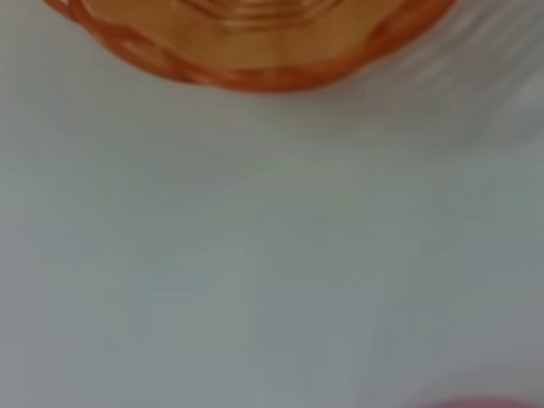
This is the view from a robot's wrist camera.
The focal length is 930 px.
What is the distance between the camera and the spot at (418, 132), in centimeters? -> About 22.9 cm.
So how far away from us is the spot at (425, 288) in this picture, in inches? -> Roughly 8.7 in from the viewpoint.
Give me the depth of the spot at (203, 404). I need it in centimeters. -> About 22.7 cm from the camera.
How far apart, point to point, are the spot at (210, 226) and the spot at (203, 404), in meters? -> Best guess: 0.043 m.
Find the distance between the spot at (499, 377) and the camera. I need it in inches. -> 8.5 in from the camera.
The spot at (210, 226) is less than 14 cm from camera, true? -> No.
